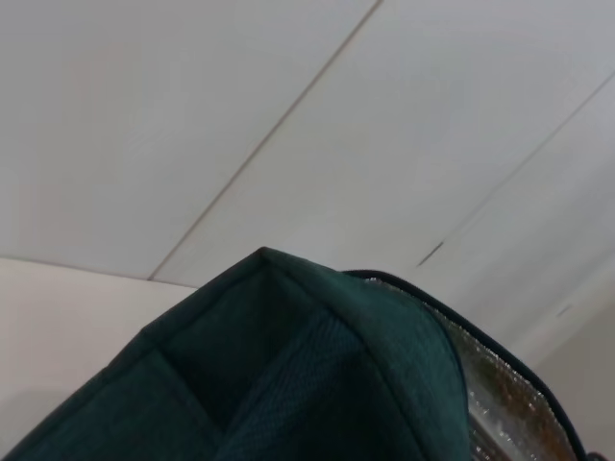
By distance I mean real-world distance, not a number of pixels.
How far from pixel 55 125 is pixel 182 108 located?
0.08 m

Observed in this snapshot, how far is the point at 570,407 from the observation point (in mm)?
1671

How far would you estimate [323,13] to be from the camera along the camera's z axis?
1.307 feet

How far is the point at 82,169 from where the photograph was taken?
1.271 feet

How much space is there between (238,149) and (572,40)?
1.174 feet

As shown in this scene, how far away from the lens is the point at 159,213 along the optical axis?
0.45 meters

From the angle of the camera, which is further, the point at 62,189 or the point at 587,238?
the point at 587,238

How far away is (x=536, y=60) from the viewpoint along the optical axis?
1.864ft

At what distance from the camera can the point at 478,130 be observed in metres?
0.60

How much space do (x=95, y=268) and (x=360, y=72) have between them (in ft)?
0.85

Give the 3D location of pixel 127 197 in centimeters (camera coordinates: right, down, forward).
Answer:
(-12.6, -2.6, 42.5)

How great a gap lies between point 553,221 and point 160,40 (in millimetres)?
737

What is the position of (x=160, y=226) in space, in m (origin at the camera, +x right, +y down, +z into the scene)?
(-0.111, -0.005, 0.465)

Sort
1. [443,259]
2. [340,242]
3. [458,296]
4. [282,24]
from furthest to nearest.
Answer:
[458,296]
[443,259]
[340,242]
[282,24]

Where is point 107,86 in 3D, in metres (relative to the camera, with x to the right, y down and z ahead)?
(-0.117, -0.088, 0.354)

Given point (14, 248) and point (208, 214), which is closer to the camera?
point (14, 248)

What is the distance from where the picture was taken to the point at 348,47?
0.43 meters

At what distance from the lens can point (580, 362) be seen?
1663 millimetres

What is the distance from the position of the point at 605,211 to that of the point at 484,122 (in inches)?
20.98

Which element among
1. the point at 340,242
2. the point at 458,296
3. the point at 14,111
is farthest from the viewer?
the point at 458,296

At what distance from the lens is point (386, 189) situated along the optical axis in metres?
0.60

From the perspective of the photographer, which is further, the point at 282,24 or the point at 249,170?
the point at 249,170

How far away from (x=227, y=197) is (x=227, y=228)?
1.52 inches
